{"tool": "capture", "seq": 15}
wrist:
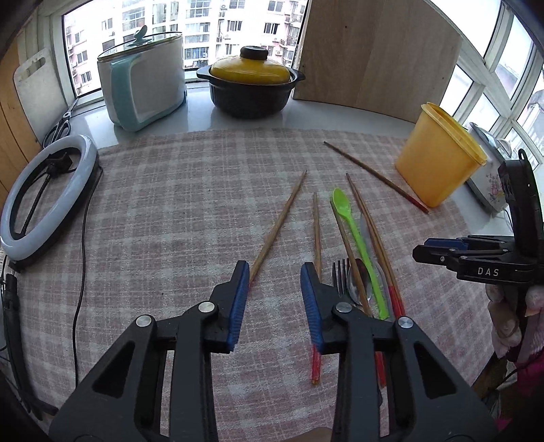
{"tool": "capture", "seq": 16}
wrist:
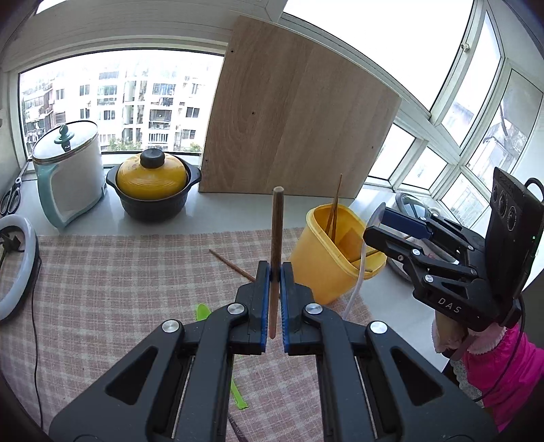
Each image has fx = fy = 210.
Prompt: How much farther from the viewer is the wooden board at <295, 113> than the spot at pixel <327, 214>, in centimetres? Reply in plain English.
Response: by 6.8 cm

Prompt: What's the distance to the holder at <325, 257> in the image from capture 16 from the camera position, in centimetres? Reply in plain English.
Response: 30.0 cm, roughly.

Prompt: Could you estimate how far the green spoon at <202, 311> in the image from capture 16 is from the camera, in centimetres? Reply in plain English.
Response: 28.2 cm, roughly.

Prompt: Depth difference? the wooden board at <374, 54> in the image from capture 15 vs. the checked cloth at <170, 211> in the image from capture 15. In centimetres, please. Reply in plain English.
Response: Roughly 13.1 cm farther from the camera.

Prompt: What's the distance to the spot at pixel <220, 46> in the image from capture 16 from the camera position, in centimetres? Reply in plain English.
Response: 32.1 cm from the camera.

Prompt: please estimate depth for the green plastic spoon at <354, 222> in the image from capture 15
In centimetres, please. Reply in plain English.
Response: I'd estimate 25.0 cm.

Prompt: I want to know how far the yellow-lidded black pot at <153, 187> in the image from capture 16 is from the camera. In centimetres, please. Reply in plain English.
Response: Looks like 32.4 cm.

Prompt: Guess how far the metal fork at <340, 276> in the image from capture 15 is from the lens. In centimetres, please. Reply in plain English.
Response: About 20.3 cm from the camera.

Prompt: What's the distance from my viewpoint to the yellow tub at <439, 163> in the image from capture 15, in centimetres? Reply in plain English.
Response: The camera is 25.0 cm from the yellow tub at <439, 163> in the image from capture 15.

